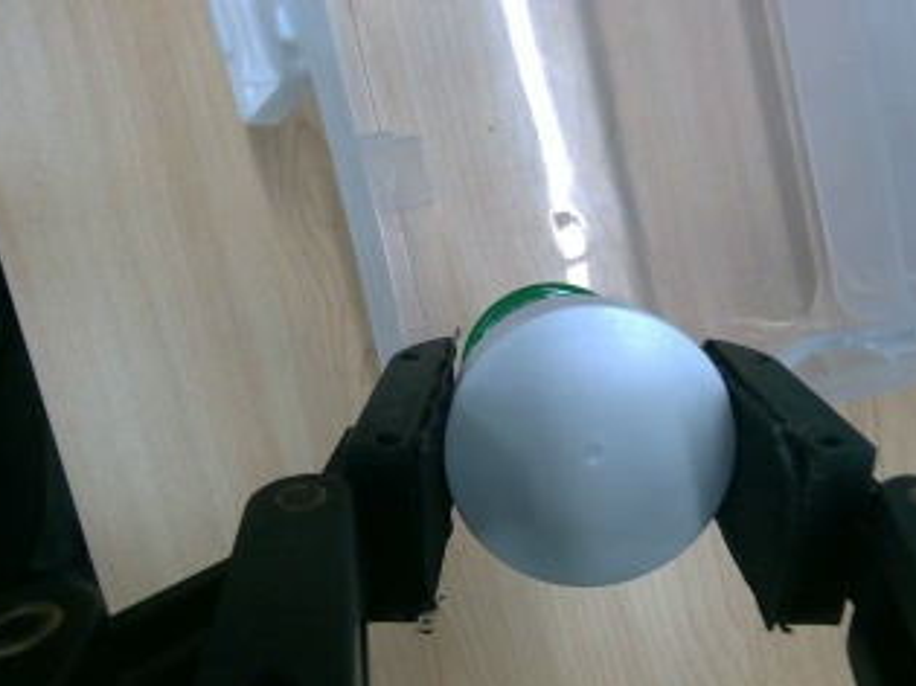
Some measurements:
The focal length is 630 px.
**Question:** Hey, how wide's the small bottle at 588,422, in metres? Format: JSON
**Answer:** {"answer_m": 0.039}

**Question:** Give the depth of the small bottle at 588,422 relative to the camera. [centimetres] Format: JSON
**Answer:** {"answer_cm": 8.3}

